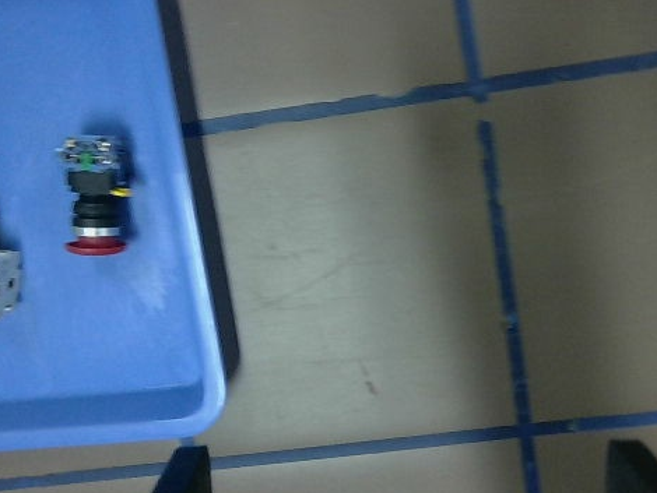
**Question:** Which is the closer of the two, the spot at pixel (46, 358) or the spot at pixel (390, 31)?
**Answer:** the spot at pixel (390, 31)

**Question:** The spot at pixel (241, 467) and the spot at pixel (603, 118): which of them is farther from the lens?
**Answer:** the spot at pixel (241, 467)

**Question:** Tell me the distance from the camera to the spot at pixel (424, 282). Give it in metres.
**Answer:** 0.438 m

**Question:** How much distance lies between the spot at pixel (322, 238) and the spot at pixel (241, 467), point to point? Give it in metres.
**Answer:** 0.182 m

**Question:** What's the distance from my viewpoint to the spot at pixel (413, 215)? Give it in metres.
**Answer:** 0.428 m

